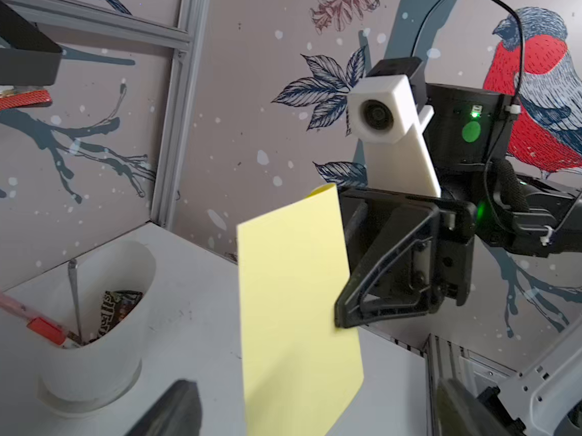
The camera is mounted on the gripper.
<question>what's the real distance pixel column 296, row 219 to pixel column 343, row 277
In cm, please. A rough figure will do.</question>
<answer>Just about 5 centimeters.</answer>
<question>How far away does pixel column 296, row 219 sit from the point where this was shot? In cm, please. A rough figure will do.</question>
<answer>Roughly 14 centimeters from the viewpoint.</answer>
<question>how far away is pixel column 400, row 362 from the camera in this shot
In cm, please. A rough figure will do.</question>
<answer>That's 69 centimeters.</answer>
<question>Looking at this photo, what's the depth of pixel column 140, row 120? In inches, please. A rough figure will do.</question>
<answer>Approximately 31 inches.</answer>
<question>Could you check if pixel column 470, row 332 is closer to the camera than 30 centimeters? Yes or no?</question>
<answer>no</answer>
